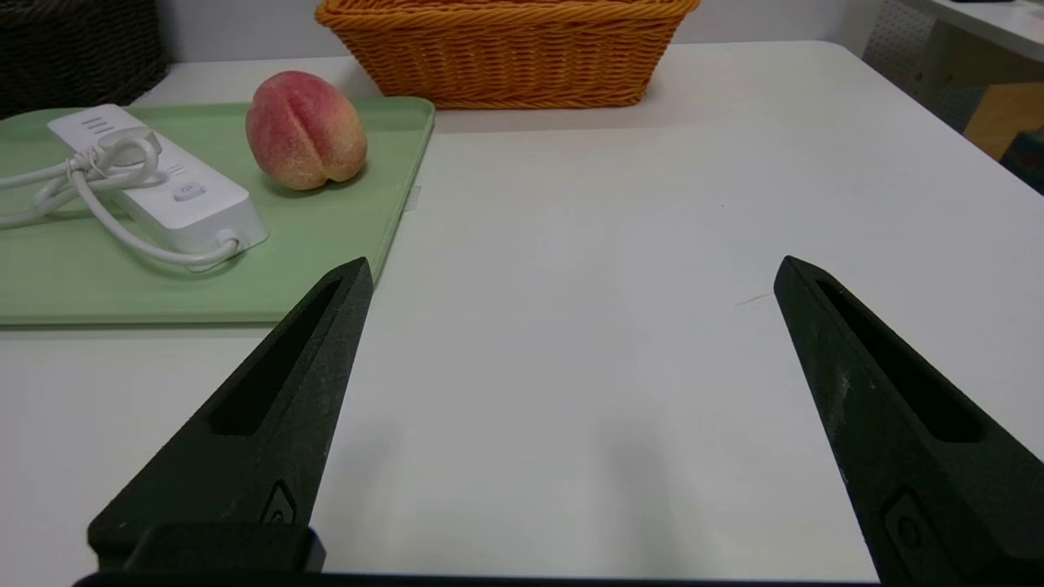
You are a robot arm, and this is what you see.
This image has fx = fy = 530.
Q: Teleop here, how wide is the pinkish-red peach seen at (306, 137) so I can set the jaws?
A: Best guess: 6.9 cm.
